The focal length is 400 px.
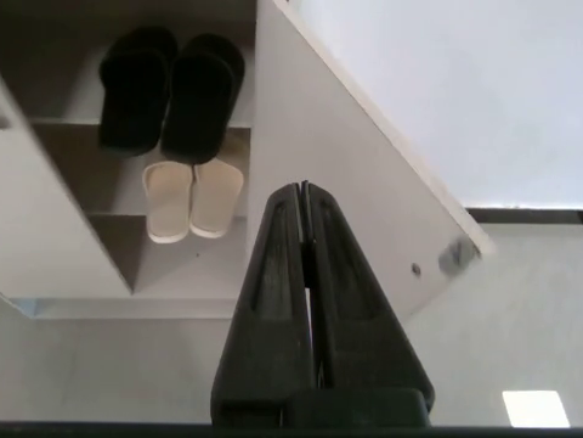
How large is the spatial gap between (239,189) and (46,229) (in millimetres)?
327

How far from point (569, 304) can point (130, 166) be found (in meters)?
1.094

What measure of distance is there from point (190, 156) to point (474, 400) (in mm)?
825

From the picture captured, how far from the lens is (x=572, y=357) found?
38.29 inches

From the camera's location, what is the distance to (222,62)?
0.553 m

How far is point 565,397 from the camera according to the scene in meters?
0.932

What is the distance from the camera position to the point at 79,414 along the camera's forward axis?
0.830 meters

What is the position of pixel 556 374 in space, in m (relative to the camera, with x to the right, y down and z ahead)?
(0.616, 0.361, 0.951)

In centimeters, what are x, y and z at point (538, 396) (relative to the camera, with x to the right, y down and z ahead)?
(56.2, 40.4, 93.1)

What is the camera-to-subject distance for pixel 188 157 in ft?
1.720

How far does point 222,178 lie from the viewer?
73.9 cm

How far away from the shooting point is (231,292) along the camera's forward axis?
91.4 centimetres

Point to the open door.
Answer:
(358, 183)

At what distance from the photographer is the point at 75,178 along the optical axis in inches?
28.46

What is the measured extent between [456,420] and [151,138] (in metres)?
0.842
